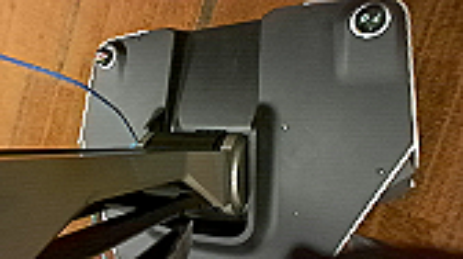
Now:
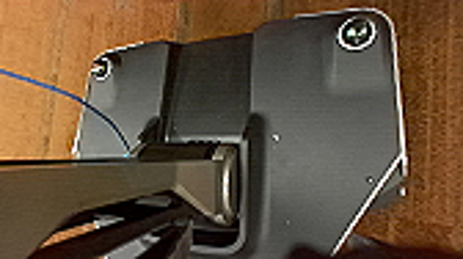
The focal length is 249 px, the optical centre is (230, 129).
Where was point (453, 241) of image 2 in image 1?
[435, 238]
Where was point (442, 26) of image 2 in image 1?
out of view
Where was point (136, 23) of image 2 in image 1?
out of view
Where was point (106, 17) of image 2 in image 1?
out of view
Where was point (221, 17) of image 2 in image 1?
out of view
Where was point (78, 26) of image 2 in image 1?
out of view
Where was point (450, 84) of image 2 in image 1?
out of view
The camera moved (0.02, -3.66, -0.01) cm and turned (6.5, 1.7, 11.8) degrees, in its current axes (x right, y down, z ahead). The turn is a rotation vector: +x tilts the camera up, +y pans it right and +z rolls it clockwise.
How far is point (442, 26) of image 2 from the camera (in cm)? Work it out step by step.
In image 1: out of view, so can't triangulate
Depth ≈ 59.4 cm
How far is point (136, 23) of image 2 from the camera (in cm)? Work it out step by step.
In image 1: out of view, so can't triangulate
Depth ≈ 92.8 cm
